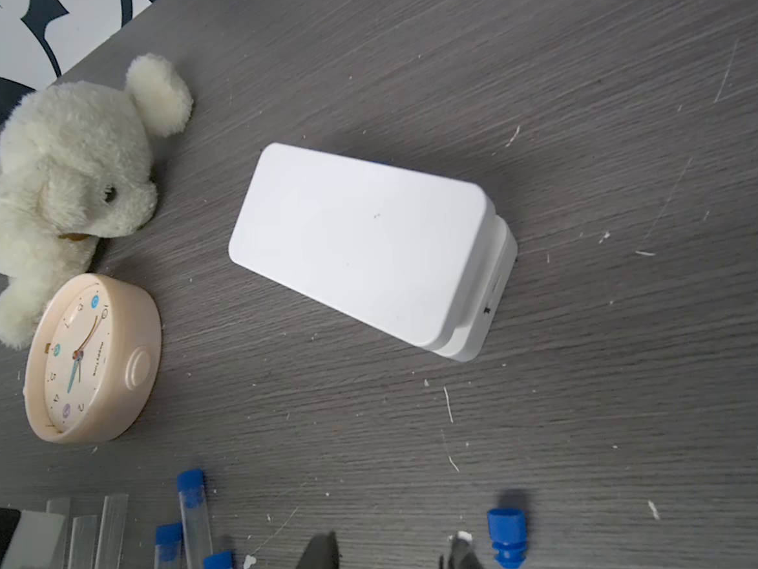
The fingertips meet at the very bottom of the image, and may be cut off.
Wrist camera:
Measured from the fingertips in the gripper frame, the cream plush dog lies 26.4 cm to the left, 1.3 cm up and 23.4 cm forward.
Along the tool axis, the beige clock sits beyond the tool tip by 20.4 cm.
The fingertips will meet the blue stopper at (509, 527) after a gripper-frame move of 4.4 cm to the right, 7.1 cm down and 6.3 cm forward.
